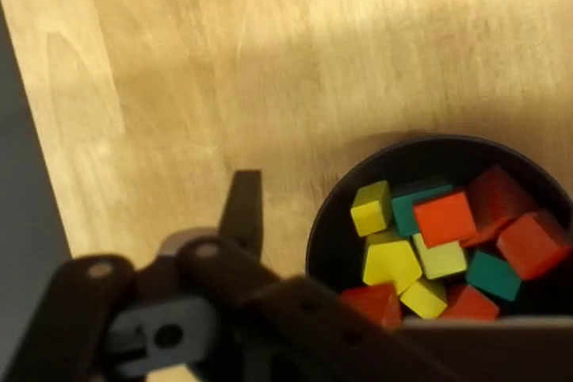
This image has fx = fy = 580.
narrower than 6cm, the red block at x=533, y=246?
yes
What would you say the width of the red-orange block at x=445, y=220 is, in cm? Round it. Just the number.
3
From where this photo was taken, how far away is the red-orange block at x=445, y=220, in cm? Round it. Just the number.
36
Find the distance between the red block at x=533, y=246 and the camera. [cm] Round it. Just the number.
34
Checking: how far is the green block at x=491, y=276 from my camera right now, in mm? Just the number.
377
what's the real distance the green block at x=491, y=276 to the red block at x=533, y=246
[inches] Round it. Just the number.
2
